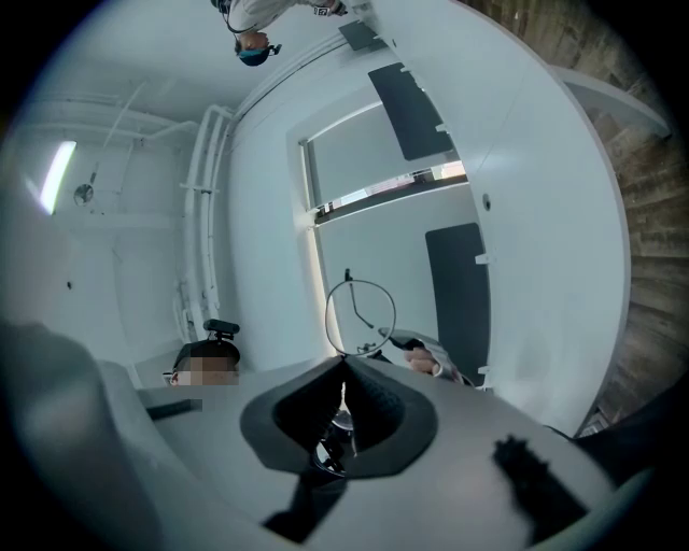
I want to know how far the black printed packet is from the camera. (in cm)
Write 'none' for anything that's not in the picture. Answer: none
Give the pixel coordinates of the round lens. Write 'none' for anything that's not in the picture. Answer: <361, 315>
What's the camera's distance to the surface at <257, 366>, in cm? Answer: 149.4 cm
